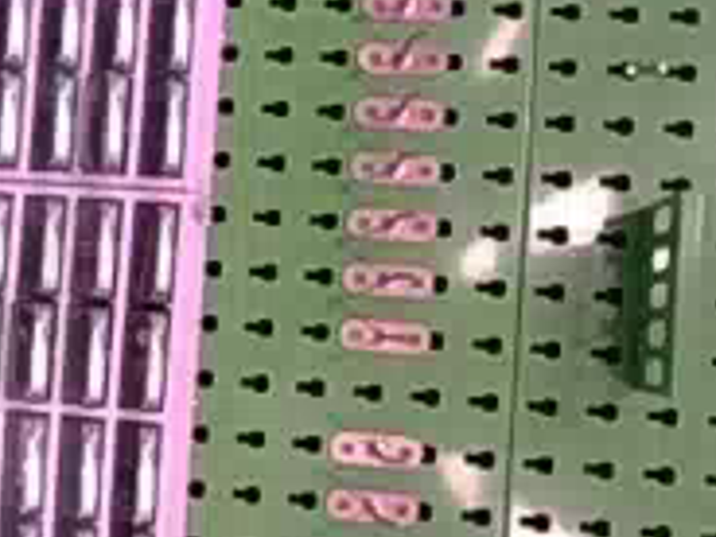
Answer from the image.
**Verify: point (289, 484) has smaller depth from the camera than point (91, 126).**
no

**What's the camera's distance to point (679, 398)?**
709 mm

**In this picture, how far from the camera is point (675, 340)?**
712 mm

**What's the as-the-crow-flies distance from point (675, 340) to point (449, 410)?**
183 mm

